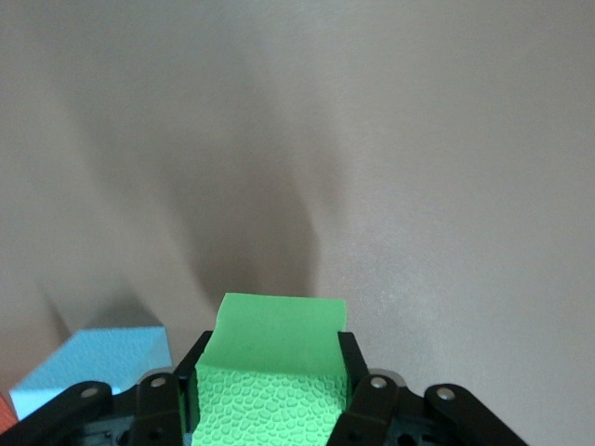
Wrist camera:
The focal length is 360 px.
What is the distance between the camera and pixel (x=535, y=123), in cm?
20.1

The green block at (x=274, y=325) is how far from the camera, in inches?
6.0

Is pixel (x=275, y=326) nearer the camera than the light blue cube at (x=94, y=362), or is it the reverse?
pixel (x=275, y=326)

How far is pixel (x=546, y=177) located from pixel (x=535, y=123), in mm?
33

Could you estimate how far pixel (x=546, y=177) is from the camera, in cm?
20.9

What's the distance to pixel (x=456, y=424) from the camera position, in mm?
94

